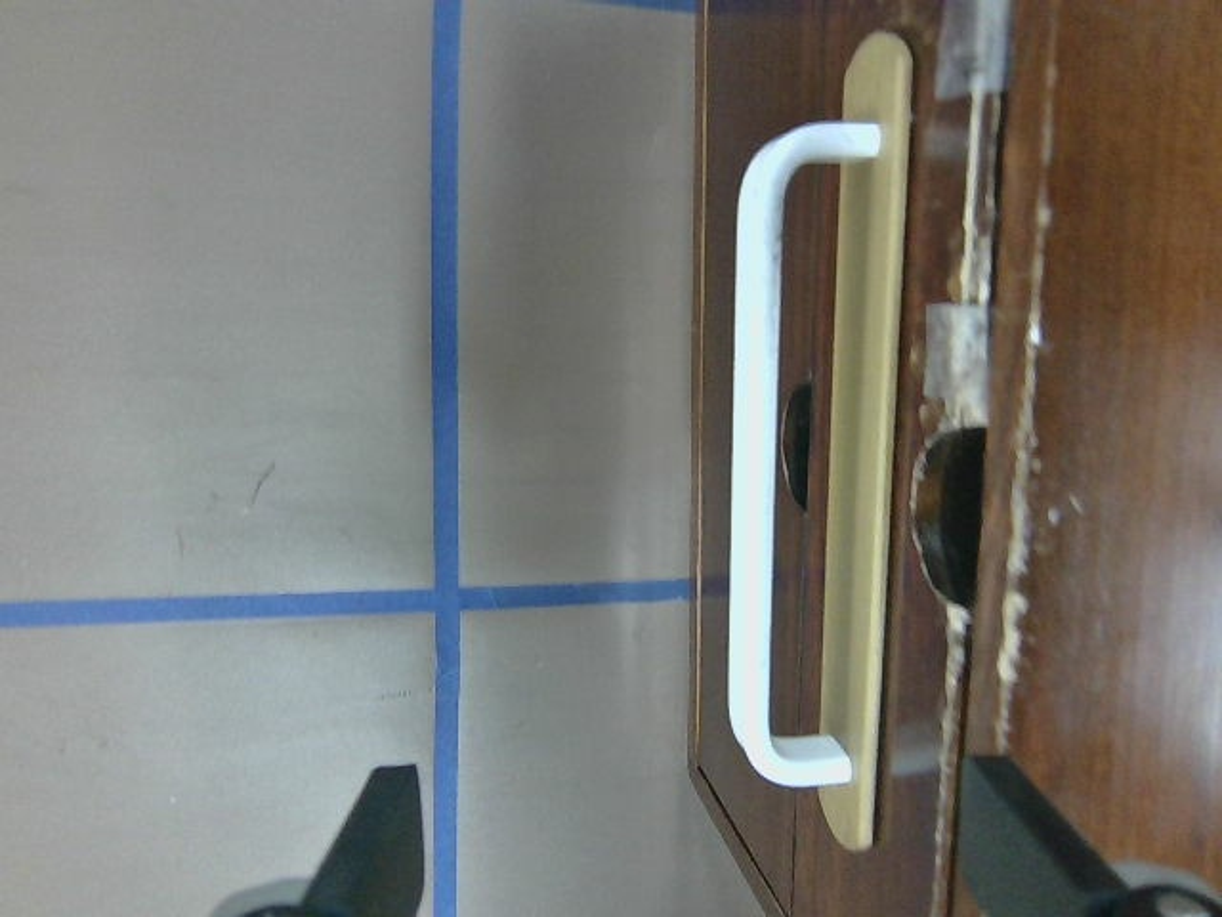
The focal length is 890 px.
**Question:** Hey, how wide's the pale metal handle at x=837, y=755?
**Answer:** 3.7 centimeters.

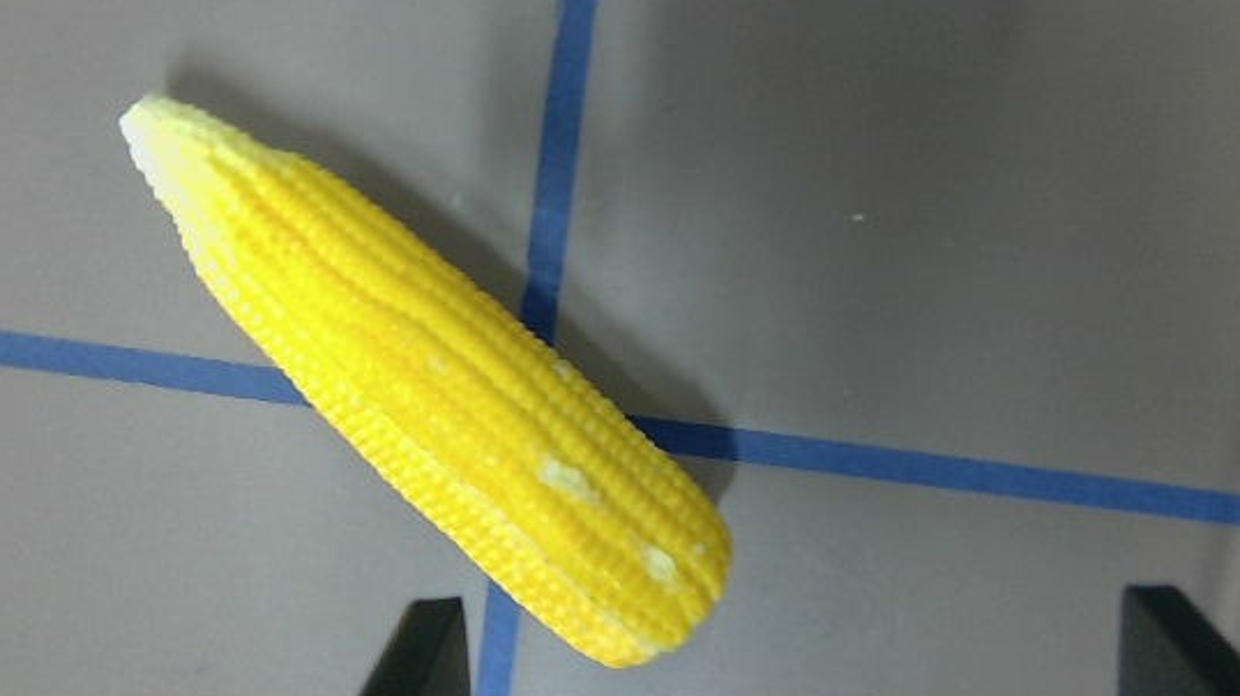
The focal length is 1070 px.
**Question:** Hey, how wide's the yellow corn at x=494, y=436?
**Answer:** 4.8 centimeters.

